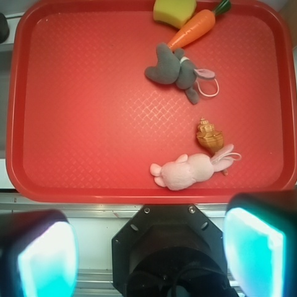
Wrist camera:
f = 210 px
Q1. Range to the pink bunny at pixel <189, 170>?
A1. 25.1 centimetres.

Q2. I want to know how far the red tray at pixel <88, 93> is from the pink bunny at pixel <189, 170>.
A2. 17.6 centimetres.

Q3. How far from the camera would you say the red tray at pixel <88, 93> is?
A3. 29.1 centimetres.

Q4. Looking at this photo, what's the depth of the small tan seashell at pixel <210, 136>?
A4. 26.0 centimetres.

Q5. So how far away from us is the toy carrot at pixel <192, 30> in this picture?
A5. 28.0 centimetres.

Q6. Guess how far the surface at <211, 33> is from the lens.
A6. 29.8 centimetres.

Q7. Which of the two, the surface at <189, 161> or the surface at <145, 69>, is further from the camera?
A7. The surface at <145, 69>.

Q8. Distance of the yellow sponge at pixel <174, 10> from the lens?
A8. 27.6 centimetres.

